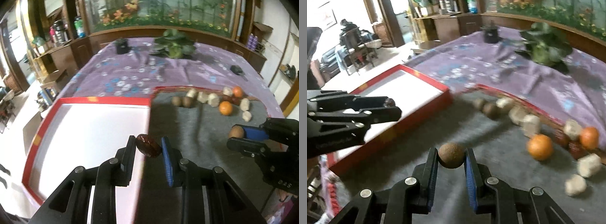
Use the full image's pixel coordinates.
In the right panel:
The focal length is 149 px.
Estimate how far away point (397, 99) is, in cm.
32.2
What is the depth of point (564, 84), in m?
0.263
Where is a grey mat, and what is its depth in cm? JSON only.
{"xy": [521, 175], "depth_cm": 16.1}
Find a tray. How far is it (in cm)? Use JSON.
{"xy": [408, 88], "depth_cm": 34.7}
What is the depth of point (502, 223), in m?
0.046
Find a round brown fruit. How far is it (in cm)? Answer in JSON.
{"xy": [451, 154], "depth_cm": 10.9}
